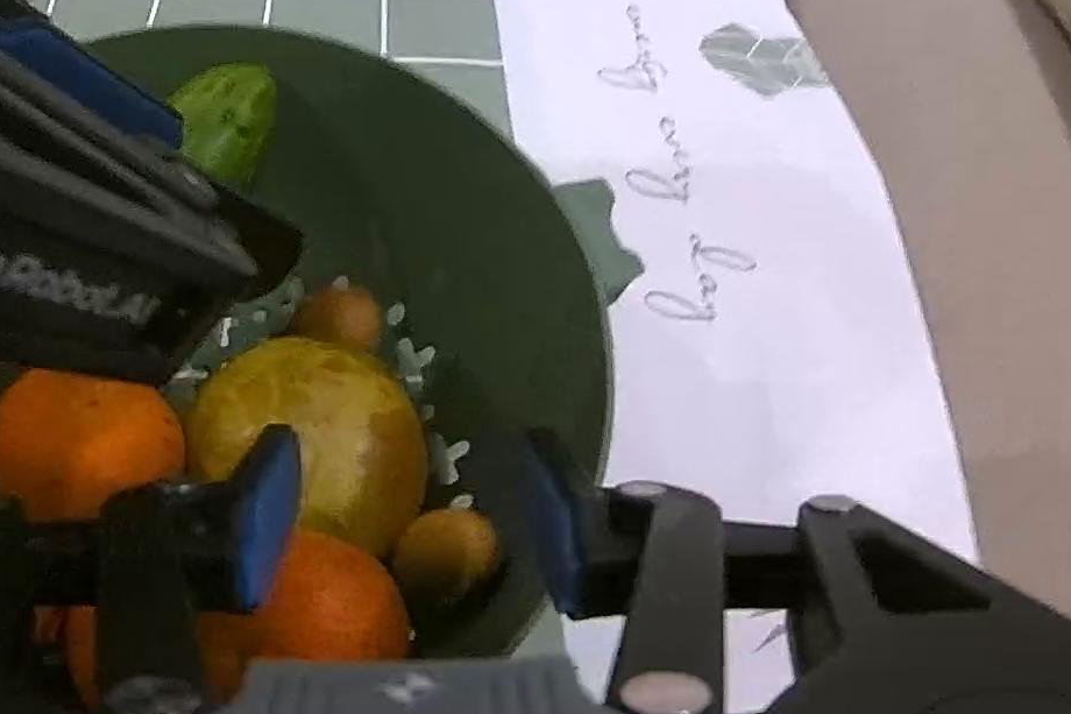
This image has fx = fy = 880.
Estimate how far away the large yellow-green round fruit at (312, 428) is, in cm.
20.3
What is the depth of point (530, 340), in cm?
20.7
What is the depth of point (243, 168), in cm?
22.1
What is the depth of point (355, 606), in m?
0.150
